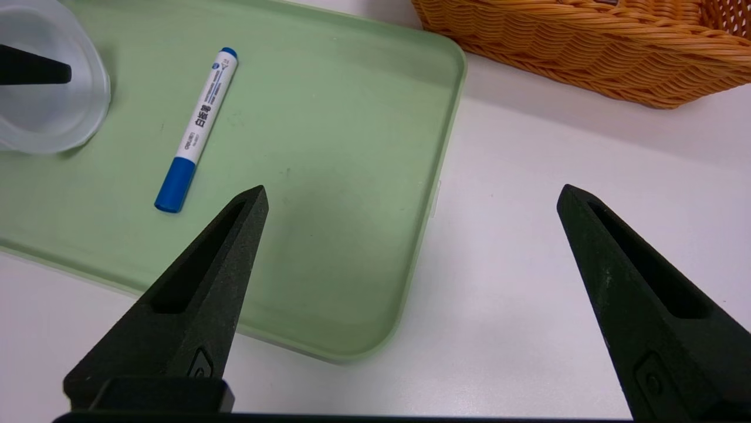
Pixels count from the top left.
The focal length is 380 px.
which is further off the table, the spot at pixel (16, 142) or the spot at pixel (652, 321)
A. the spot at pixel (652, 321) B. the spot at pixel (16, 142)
A. the spot at pixel (652, 321)
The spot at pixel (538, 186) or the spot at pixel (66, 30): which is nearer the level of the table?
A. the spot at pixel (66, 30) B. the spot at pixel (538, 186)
B. the spot at pixel (538, 186)
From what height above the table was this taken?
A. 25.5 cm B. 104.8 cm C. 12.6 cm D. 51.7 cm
A. 25.5 cm
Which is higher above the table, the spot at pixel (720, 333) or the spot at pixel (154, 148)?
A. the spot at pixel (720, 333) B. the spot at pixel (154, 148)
A. the spot at pixel (720, 333)
